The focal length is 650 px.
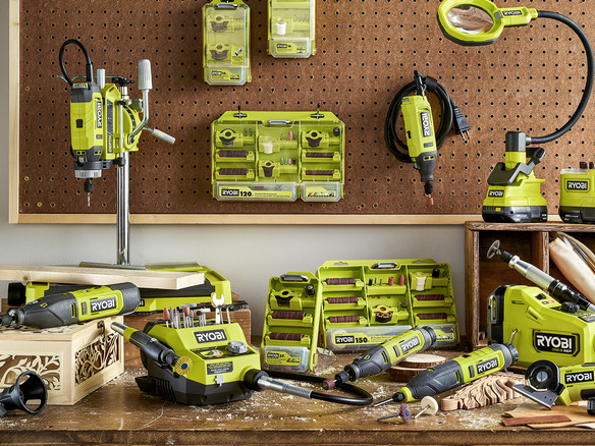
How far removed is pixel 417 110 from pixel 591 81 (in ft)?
1.54

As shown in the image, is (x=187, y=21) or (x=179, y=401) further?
(x=187, y=21)

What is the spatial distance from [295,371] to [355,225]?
565mm

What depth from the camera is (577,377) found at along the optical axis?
1.14m

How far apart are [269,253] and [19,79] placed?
0.82 metres

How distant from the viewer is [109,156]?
157cm

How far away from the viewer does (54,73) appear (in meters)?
1.79

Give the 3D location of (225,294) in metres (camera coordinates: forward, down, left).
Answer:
(1.58, 0.17, 0.17)

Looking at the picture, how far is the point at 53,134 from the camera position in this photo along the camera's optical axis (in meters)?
1.79

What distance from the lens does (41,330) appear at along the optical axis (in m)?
1.22

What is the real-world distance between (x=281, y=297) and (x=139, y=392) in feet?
1.27

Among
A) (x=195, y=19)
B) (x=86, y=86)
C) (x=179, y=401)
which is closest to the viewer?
(x=179, y=401)

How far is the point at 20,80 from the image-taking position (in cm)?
179

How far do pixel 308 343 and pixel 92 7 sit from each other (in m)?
1.08

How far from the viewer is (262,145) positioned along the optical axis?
1.73 m

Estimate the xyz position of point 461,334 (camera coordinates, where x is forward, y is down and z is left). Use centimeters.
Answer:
(180, 31, -45)

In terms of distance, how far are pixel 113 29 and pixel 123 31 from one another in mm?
28

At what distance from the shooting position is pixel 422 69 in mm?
1768

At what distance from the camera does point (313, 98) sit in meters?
1.77

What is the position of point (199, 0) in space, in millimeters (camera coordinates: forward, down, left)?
(1771, -600, 265)

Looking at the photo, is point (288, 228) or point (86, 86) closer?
point (86, 86)

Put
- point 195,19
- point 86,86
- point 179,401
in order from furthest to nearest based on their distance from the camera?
1. point 195,19
2. point 86,86
3. point 179,401
